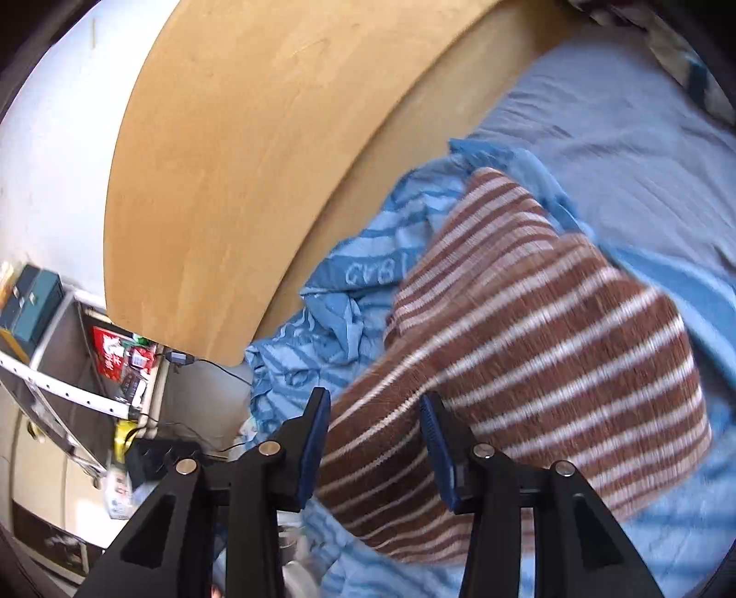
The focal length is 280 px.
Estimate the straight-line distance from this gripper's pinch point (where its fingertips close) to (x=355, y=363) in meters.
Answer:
0.205

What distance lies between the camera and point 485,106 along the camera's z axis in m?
0.292

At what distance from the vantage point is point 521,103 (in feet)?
0.736

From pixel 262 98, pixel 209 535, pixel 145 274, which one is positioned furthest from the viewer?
pixel 145 274

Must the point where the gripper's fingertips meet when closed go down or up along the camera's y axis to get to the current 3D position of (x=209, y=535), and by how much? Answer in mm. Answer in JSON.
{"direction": "down", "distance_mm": 23}

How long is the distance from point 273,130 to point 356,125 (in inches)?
4.10

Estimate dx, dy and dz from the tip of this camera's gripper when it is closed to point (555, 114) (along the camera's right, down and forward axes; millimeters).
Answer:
(195, -255, 60)

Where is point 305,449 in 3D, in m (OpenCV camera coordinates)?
(-0.020, 0.040, 0.081)

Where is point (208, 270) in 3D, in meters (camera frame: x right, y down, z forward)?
(-0.261, -0.082, 0.402)

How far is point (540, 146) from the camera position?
0.207 metres

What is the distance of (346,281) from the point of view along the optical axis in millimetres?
354

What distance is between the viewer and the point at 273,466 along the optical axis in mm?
71

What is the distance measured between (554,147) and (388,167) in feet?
0.755

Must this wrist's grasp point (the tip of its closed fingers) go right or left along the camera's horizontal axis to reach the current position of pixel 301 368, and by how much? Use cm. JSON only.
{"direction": "left", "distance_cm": 9.5}

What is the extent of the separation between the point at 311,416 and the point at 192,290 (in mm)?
441

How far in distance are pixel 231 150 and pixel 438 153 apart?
0.286 m

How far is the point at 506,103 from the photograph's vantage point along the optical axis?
0.244m

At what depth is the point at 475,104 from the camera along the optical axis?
0.290 meters

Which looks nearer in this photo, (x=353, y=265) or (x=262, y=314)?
(x=353, y=265)

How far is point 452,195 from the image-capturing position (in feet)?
0.856

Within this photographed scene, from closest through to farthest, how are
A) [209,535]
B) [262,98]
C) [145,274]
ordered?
[209,535]
[262,98]
[145,274]

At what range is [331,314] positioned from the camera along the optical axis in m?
0.359

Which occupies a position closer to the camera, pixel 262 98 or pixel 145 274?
pixel 262 98

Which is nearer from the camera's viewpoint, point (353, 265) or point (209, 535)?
point (209, 535)

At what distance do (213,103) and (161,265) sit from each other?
271 millimetres

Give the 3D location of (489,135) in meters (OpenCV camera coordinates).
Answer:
(0.140, -0.218, 0.259)

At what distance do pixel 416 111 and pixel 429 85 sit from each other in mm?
45
